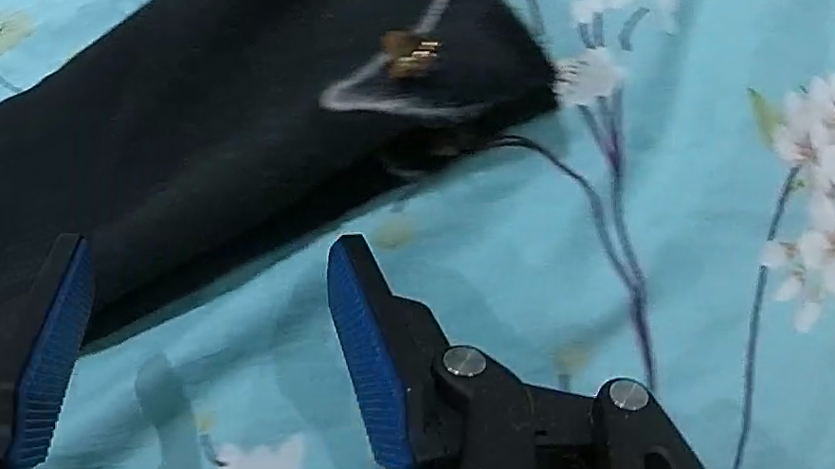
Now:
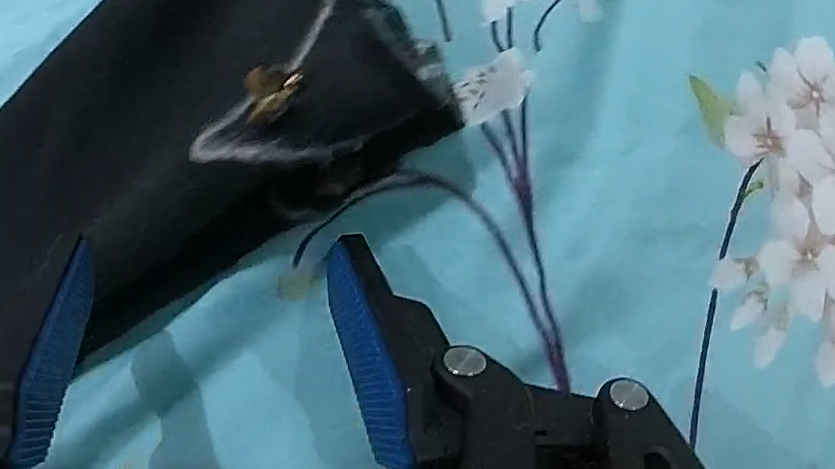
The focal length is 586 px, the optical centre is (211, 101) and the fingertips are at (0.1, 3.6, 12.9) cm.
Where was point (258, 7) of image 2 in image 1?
out of view
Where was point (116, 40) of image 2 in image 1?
[221, 0]
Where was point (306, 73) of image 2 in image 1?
[440, 40]
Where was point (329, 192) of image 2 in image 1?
[442, 154]
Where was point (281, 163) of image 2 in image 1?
[420, 118]
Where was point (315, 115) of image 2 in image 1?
[450, 77]
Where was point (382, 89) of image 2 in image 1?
[509, 62]
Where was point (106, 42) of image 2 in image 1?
[210, 0]
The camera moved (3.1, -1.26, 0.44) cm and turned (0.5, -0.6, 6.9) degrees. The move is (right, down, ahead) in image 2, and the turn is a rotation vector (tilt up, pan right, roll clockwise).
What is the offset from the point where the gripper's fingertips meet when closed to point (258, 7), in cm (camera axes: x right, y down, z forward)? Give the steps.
Same point in image 1: out of view, so can't triangulate
Estimated depth ~ 15.3 cm
Right of the camera = (x - centre x) * depth / focal length = (258 - 211) * 15.3 / 586 = 1.2 cm
Down from the camera = (y - centre y) * depth / focal length = (7 - 101) * 15.3 / 586 = -2.5 cm
From the fingertips = (right, down, depth) - fingertips = (1.2, -2.5, 15.3) - (0.1, 3.6, 12.9) = (1.1, -6.1, 2.4) cm
Between the fingers? no
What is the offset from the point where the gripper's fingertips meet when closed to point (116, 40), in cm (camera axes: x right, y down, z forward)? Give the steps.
Same point in image 1: (221, 0)
Lens distortion: small
Without the rotation = (221, 0) rotated by (-0.5, 0.6, -6.9) degrees = (215, 4)
Disparity in x = 215 - 116 = 99 px
Pixels from centre = 215 - 211 = 4 px
Depth = (focal length * move right - pixels from centre * move ahead) / disparity = (586 * 3.1 - 4 * 0.44) / 99 = (1816.6 - 1.76) / 99 = 1814.84 / 99 = 18.3 cm
Right of the camera = (x - centre x) * depth / focal length = (116 - 211) * 18.3 / 586 = -3.0 cm
Down from the camera = (y - centre y) * depth / focal length = (40 - 101) * 18.3 / 586 = -1.9 cm
From the fingertips = (right, down, depth) - fingertips = (-3.0, -1.9, 18.3) - (0.1, 3.6, 12.9) = (-3.1, -5.5, 5.4) cm
Between the fingers? no
